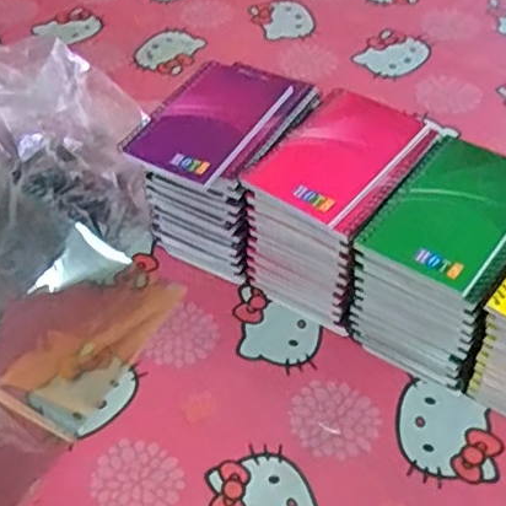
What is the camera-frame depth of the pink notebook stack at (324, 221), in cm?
55.7
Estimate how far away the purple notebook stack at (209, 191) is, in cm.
59.3
